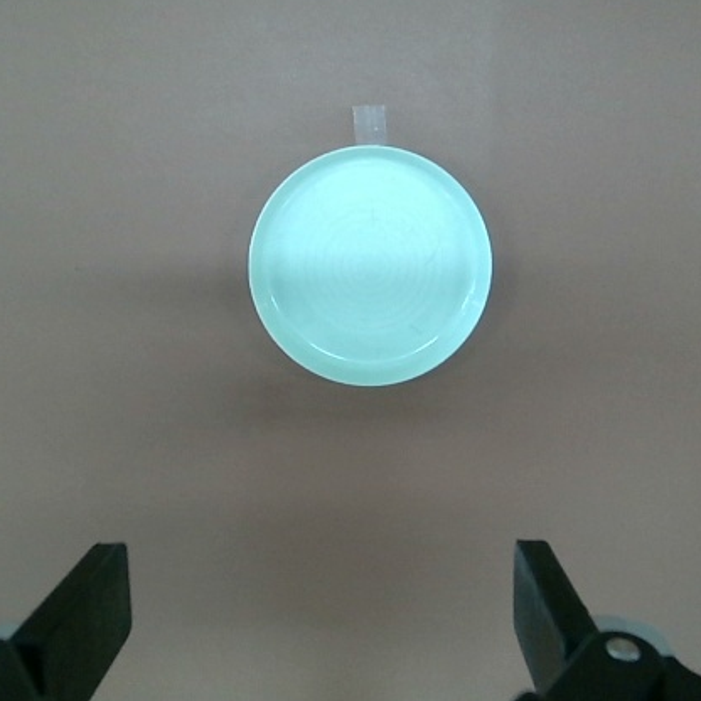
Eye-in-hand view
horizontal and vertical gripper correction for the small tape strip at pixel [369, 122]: 1.5 centimeters right, 17.2 centimeters up.
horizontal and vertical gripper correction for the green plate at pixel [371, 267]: 1.7 centimeters right, 6.4 centimeters up.
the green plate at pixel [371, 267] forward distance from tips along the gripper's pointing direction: 35.3 centimeters.
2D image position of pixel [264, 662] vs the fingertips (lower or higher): Lower.
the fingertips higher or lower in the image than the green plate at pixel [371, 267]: Lower.
